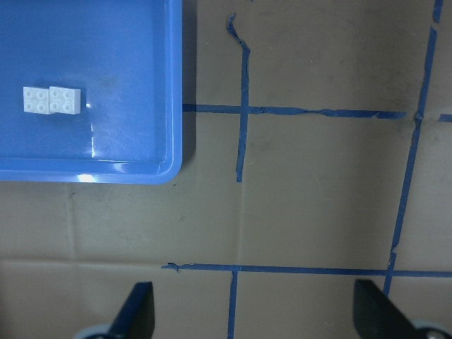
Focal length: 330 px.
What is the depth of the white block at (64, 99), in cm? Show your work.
Real size ≈ 3.1 cm
Opposite edges: (64, 88), (64, 113)
Size in the image = 113 - 88 = 25 px
Distance from the camera = focal length * real size / size in the image = 330 * 3.1 / 25 = 40.9 cm
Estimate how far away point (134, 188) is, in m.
0.469
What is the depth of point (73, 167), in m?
0.443
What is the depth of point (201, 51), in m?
0.422
